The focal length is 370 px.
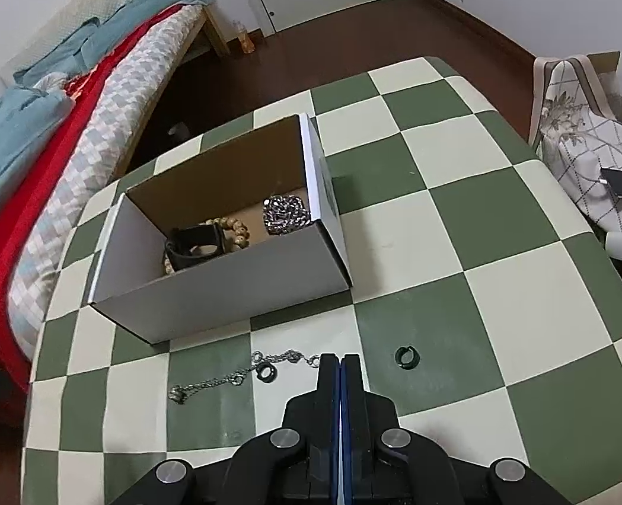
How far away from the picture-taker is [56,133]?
73.5cm

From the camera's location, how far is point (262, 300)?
0.249m

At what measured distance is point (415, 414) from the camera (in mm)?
186

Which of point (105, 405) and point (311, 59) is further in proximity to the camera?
point (311, 59)

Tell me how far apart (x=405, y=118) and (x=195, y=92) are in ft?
6.008

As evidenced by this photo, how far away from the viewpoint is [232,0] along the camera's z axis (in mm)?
1813

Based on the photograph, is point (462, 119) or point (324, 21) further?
point (324, 21)

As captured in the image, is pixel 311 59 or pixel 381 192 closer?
pixel 381 192

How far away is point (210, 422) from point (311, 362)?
0.277 ft

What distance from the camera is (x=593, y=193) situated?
500 millimetres

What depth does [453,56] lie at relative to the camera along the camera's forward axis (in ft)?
4.017

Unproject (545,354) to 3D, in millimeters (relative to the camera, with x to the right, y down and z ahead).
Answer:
(136, 59, 175)

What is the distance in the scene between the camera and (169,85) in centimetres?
211.1

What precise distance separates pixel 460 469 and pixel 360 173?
0.275 meters

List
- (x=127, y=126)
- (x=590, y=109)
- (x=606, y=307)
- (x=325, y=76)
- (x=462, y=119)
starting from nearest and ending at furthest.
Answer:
(x=606, y=307) → (x=462, y=119) → (x=590, y=109) → (x=127, y=126) → (x=325, y=76)

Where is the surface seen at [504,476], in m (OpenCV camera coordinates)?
(0.039, 0.046, 0.057)

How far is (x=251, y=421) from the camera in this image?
0.714 ft

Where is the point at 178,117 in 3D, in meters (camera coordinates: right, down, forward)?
(-0.678, -0.687, 1.691)

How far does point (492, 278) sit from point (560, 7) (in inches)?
40.48

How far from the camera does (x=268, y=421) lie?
0.214 meters

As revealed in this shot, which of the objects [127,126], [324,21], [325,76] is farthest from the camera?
[324,21]

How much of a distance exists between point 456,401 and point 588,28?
101.7 cm

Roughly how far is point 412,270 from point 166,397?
0.206m
